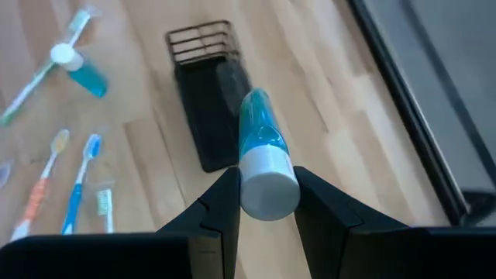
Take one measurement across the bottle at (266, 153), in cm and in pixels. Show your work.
Physical span ≈ 2.1 cm
Edge pixels: (239, 155), (288, 153)
Span in pixels = √((288 − 239)² + (155 − 153)²) = 49 px
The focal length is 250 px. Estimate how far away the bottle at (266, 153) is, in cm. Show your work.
Depth = focal length × physical span ÷ span in pixels = 250 × 2.1 ÷ 49 = 10.7 cm
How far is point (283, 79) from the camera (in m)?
0.387
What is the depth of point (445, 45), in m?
1.350
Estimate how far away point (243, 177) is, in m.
0.093
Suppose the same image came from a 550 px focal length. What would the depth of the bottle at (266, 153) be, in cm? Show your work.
Depth = focal length × physical span ÷ span in pixels = 550 × 2.1 ÷ 49 = 23.6 cm
